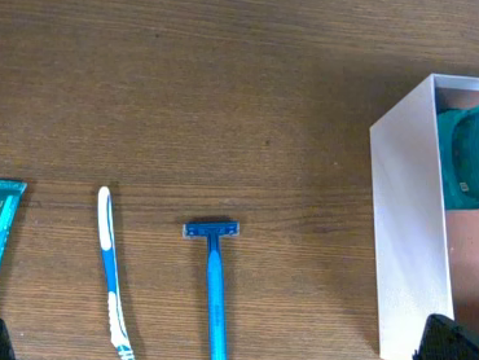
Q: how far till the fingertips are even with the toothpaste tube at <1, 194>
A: 8.2 in.
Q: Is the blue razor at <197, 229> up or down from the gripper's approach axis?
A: To aim directly at the blue razor at <197, 229>, the end effector must shift, in its own frame, down.
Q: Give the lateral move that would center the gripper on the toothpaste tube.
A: 6.4 in to the left.
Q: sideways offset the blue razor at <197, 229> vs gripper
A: That's 0.7 in to the left.
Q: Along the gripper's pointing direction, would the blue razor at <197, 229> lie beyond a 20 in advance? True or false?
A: False.
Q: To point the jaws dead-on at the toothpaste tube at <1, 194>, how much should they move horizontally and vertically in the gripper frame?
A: It's 6.4 in to the left and 2.6 in down in the gripper's frame.
